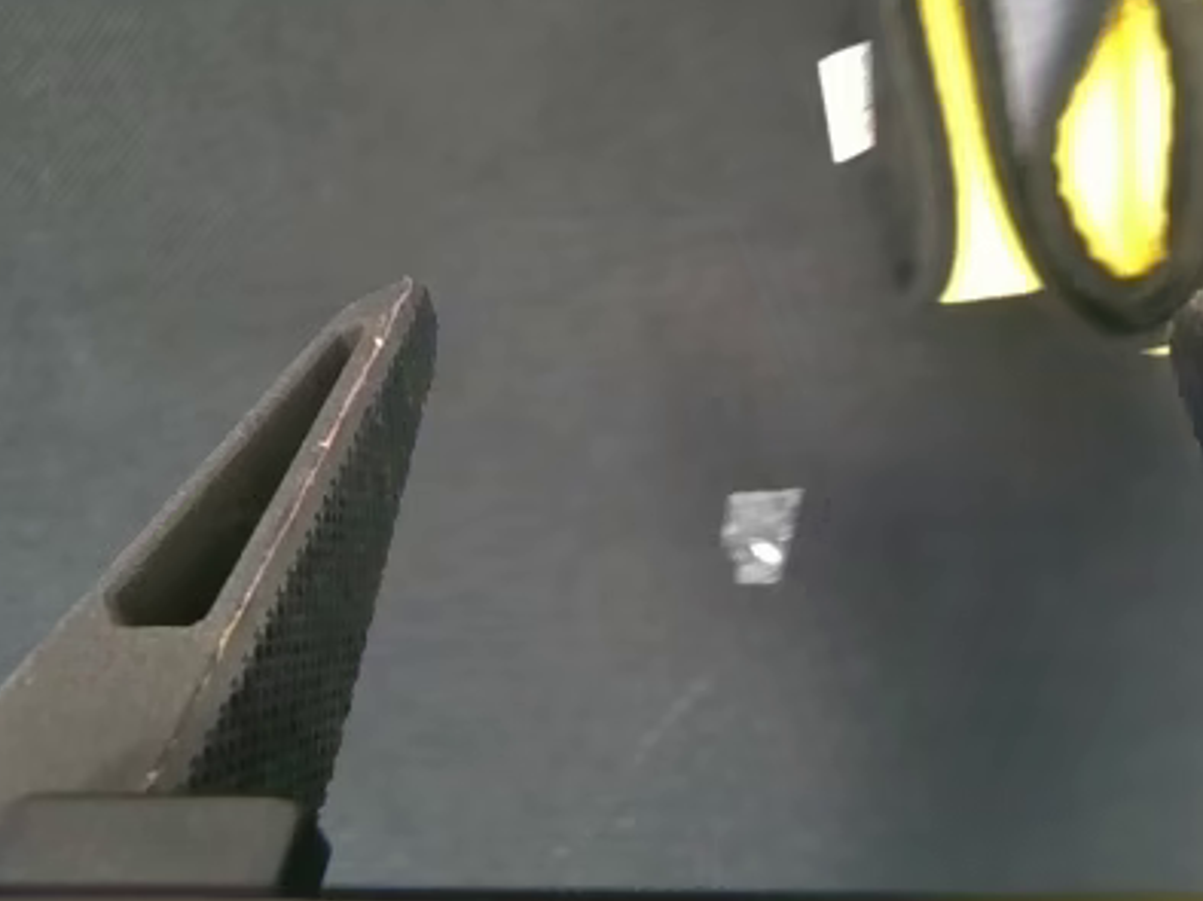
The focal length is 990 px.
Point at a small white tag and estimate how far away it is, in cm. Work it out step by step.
Pixel: (844, 68)
Endpoints: (842, 49), (856, 155)
Size in pixels = √((856 − 842)² + (155 − 49)²) = 107 px
Real size ≈ 2.5 cm
Distance = focal length × real size ÷ size in pixels = 990 × 2.5 ÷ 107 = 23.1 cm
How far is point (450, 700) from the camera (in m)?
0.265
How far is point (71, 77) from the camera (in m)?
0.229
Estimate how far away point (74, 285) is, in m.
0.238
